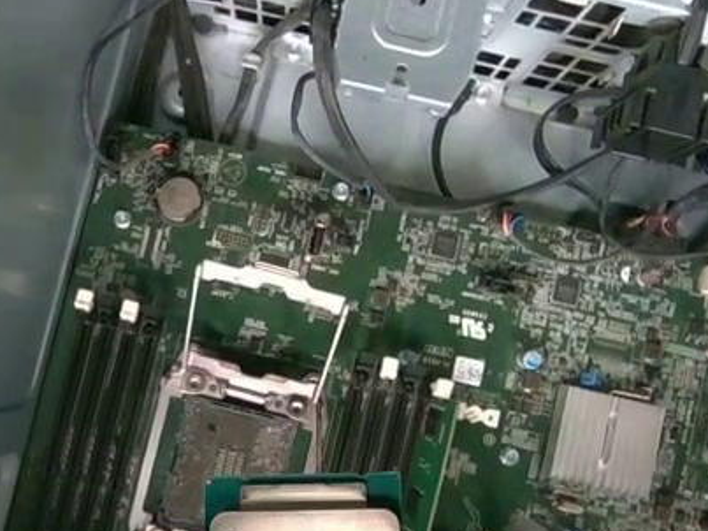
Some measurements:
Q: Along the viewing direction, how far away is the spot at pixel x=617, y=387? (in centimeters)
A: About 32.5 cm
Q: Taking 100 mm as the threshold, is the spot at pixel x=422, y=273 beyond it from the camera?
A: Yep
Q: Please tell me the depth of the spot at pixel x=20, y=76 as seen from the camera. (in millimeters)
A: About 217 mm
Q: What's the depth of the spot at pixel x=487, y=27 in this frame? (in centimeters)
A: About 29.6 cm
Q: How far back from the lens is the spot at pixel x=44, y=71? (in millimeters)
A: About 237 mm
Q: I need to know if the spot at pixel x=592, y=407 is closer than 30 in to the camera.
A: Yep
